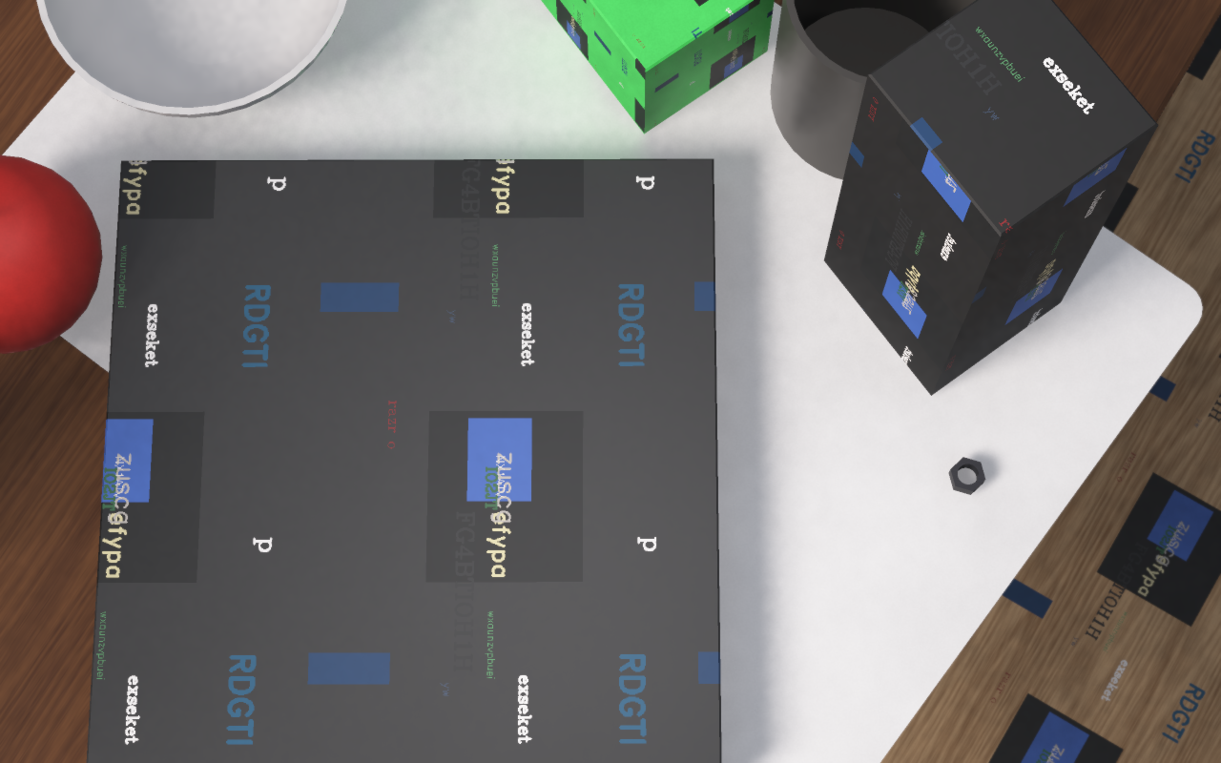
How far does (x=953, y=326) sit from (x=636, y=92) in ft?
0.58

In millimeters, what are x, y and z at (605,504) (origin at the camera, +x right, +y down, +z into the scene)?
(-2, 49, 983)

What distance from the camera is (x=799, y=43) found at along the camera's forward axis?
955 mm

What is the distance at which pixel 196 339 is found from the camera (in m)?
1.00

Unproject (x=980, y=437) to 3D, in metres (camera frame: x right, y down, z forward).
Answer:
(0.152, 0.023, 1.014)

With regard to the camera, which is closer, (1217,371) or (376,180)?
(376,180)

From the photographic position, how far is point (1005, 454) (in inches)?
39.84

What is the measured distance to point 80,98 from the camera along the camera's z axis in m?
1.06

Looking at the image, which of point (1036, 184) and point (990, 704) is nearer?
point (1036, 184)

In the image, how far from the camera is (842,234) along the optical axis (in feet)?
3.24

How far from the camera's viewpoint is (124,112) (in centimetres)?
105.6

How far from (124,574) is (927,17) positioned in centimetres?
40.7

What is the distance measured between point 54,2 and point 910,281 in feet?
1.24

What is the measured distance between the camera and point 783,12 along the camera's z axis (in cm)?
97.0

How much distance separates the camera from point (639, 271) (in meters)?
1.01

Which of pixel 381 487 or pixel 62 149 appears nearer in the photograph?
pixel 381 487

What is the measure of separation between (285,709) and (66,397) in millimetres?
168
